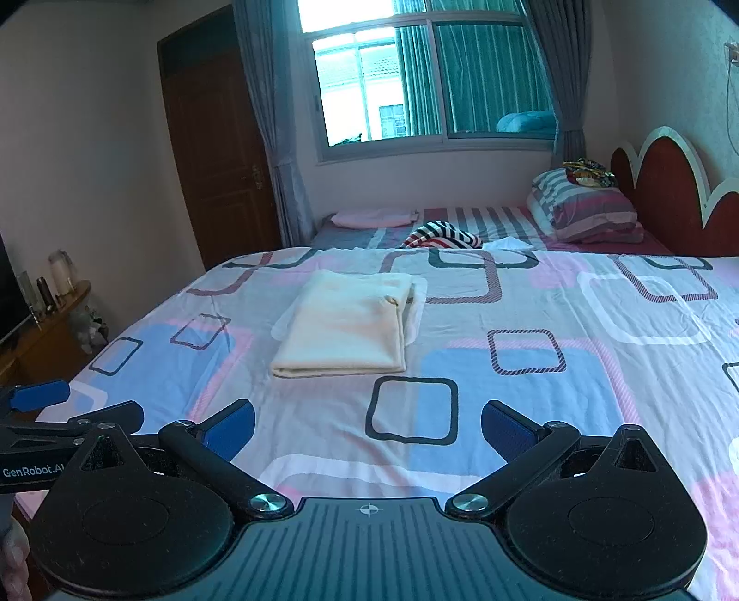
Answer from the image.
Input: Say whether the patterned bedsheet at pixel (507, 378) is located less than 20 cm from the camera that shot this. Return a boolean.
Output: false
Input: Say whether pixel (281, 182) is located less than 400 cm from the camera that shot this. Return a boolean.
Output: true
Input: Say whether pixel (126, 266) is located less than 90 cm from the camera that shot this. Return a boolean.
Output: false
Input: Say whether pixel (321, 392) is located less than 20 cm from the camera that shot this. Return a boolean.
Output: false
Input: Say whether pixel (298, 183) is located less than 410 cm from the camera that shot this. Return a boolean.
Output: true
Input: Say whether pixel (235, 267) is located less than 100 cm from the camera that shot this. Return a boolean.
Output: true
